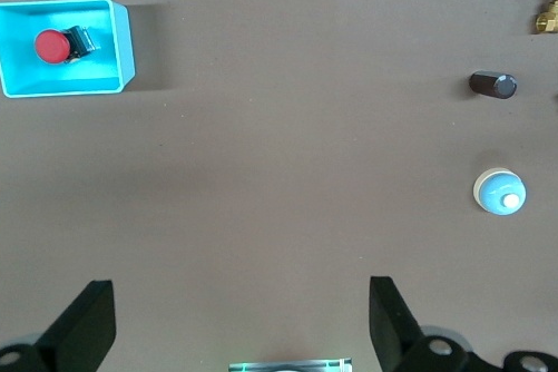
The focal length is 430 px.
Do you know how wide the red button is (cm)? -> 3.9 cm
